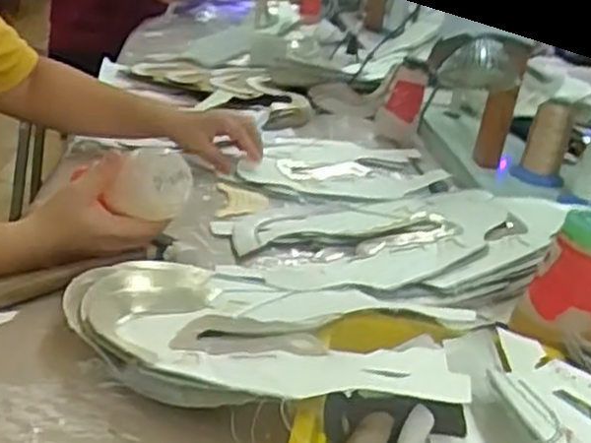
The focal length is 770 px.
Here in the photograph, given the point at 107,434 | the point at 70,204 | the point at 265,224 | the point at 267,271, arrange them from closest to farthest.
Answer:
the point at 107,434, the point at 70,204, the point at 267,271, the point at 265,224

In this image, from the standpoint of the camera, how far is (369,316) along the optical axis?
58.9 centimetres

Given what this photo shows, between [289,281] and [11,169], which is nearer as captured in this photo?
[289,281]

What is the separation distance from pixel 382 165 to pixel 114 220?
424 millimetres

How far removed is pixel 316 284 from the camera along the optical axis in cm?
67.1

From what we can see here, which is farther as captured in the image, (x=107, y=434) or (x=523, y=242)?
(x=523, y=242)

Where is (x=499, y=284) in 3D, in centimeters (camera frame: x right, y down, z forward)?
(17.8, 5.5, 68.2)

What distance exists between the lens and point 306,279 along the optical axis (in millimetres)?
690

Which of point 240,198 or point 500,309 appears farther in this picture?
point 240,198

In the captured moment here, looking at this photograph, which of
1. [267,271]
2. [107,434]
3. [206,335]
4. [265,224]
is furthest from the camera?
[265,224]

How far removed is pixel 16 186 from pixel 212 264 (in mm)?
1572

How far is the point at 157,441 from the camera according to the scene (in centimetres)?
49.5

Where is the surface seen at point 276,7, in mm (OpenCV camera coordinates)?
(-37, -412, 1484)

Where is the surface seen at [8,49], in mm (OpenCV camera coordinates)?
(-320, -192, 847)

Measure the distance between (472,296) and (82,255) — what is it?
1.123 ft

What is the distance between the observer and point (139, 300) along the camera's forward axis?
0.619m

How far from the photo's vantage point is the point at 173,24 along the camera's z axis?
1388 mm

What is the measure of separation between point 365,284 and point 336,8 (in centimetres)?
129.7

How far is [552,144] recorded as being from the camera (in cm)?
95.2

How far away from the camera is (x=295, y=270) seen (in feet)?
2.361

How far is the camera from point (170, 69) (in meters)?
1.225

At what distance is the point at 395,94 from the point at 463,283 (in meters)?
0.466
